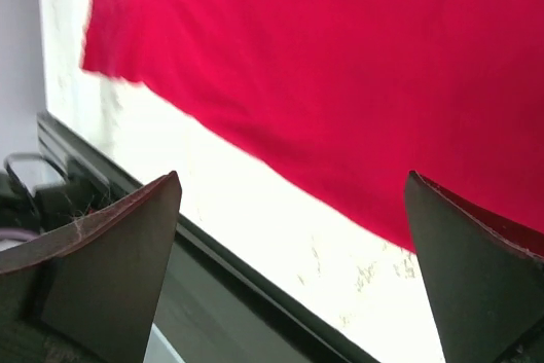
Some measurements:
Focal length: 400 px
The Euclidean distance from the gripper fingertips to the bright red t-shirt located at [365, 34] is 0.090 meters.
